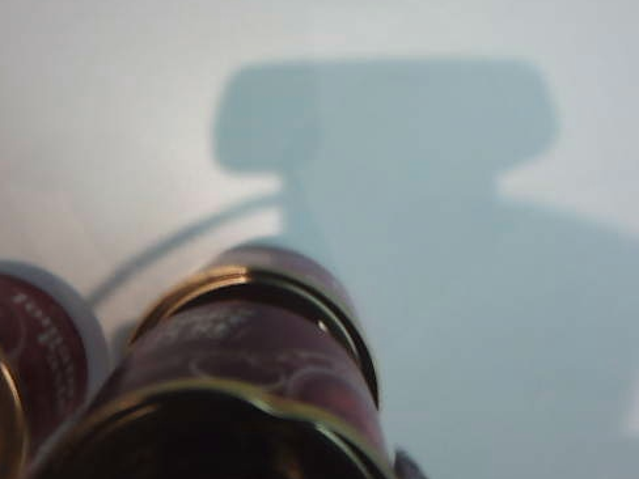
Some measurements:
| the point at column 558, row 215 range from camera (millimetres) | 156 |
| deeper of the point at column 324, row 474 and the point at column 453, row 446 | point at column 453, row 446 |
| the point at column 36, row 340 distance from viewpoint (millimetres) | 137 |
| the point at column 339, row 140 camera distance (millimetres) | 153 |
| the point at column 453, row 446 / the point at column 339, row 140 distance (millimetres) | 87 |
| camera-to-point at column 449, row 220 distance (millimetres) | 156 |
